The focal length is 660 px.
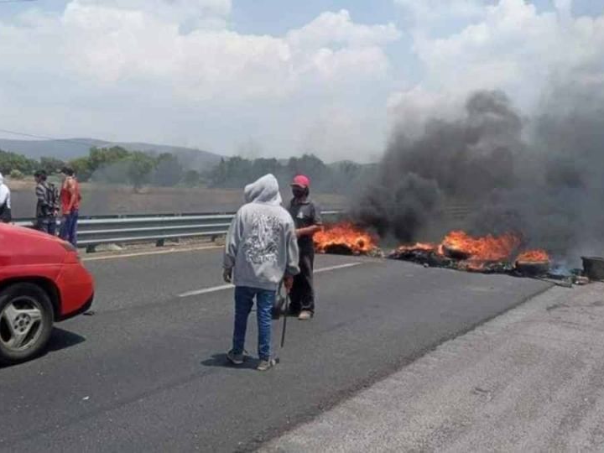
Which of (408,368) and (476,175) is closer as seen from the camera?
(408,368)

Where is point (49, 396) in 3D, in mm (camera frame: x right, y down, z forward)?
(-1839, 1239, 4793)

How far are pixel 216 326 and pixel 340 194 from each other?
2277 cm

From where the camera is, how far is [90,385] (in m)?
5.07

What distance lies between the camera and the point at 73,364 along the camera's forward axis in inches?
220

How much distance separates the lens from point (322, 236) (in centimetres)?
1734

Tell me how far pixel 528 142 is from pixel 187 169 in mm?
14569

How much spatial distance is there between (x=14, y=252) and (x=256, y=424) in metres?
2.56

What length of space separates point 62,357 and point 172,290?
12.2ft

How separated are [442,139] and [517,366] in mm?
23608

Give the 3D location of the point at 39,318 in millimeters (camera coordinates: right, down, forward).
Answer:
(-2267, 792, 5667)

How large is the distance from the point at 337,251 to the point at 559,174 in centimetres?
1220

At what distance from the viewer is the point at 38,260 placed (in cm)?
563

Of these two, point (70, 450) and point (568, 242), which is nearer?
point (70, 450)

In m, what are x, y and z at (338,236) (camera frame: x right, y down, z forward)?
(0.96, 0.25, 17.15)

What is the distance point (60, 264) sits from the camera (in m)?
5.85

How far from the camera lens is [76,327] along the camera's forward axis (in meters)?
6.86

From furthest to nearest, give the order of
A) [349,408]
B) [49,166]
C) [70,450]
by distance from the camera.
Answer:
[49,166], [349,408], [70,450]

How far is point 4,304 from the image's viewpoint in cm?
538

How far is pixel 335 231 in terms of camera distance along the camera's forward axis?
58.9 ft

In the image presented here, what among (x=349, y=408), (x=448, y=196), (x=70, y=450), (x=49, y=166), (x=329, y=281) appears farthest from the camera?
(x=448, y=196)

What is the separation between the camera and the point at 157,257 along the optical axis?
13.6 m
